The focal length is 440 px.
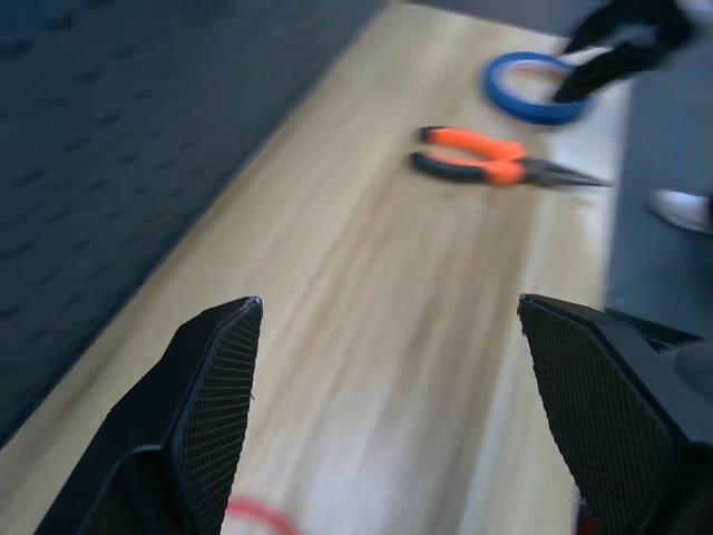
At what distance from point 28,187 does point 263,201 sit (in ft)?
0.547

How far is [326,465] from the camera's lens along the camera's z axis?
9.27 inches

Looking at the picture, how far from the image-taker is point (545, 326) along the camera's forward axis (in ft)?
0.310

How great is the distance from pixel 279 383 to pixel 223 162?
0.175 meters

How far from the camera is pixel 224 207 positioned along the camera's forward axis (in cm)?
33.7

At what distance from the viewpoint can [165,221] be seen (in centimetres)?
29.3

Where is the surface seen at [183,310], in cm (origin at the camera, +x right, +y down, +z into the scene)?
(-11.2, 2.7, 28.5)

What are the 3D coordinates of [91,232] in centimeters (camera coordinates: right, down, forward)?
(-14.5, -2.0, 23.9)

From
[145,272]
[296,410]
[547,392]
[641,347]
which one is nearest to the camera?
[641,347]

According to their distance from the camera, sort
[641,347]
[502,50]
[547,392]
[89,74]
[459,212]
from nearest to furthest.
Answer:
[641,347] → [547,392] → [89,74] → [459,212] → [502,50]

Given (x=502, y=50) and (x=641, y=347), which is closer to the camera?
(x=641, y=347)

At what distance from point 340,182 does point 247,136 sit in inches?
3.25

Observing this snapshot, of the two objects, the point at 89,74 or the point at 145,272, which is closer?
the point at 89,74

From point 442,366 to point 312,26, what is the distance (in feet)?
1.025

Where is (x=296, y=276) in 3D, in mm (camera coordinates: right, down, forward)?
(-41, 5, 305)

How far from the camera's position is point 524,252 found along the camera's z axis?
325 mm

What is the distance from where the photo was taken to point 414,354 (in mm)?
274

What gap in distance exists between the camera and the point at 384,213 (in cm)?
34.2

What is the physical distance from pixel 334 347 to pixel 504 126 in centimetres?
27.4

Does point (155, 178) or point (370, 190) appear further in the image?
point (370, 190)

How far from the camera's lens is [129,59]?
21.8 centimetres

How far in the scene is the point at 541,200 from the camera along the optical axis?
0.358 m
